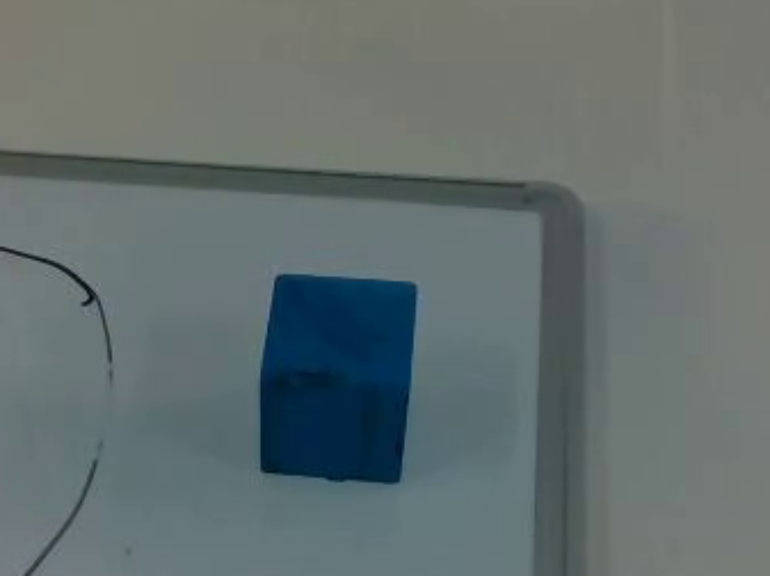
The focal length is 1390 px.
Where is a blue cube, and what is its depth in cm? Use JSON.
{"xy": [341, 334], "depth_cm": 45.6}
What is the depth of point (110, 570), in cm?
45.9
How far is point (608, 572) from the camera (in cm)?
45.8
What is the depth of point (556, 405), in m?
0.504
